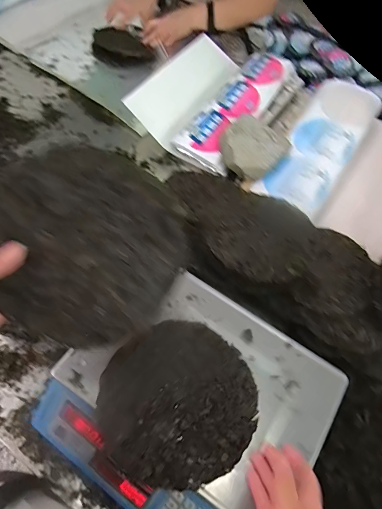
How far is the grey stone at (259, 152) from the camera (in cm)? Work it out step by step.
Endpoints: (224, 131), (273, 167)
Actual size: about 15.1 cm
Size in pixels = sqrt((273 - 224)^2 + (167 - 131)^2) = 61 px
Focal length: about 350 px
Distance = focal length * actual size / size in pixels = 350 * 15.1 / 61 = 86.6 cm
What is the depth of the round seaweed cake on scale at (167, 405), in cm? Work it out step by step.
Endpoints: (178, 320), (178, 491)
Actual size: about 21.4 cm
Size in pixels = 491 - 320 = 171 px
Distance = focal length * actual size / size in pixels = 350 * 21.4 / 171 = 43.8 cm
